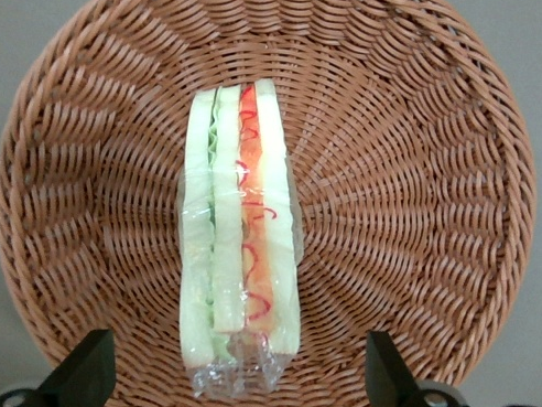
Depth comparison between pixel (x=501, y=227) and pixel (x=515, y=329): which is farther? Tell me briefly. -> Pixel (x=515, y=329), by depth.
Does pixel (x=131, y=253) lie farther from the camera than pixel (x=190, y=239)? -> Yes
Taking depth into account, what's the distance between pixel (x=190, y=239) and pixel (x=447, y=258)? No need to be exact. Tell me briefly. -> approx 171 mm
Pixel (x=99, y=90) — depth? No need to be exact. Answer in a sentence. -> Its depth is about 236 mm.
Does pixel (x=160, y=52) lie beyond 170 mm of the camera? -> Yes
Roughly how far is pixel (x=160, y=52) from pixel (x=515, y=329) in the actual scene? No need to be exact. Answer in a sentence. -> The distance is about 308 mm.
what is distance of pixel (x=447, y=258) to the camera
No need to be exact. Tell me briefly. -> Looks like 270 mm.
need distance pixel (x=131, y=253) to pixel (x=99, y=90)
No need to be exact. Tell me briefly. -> Around 101 mm, point to point.
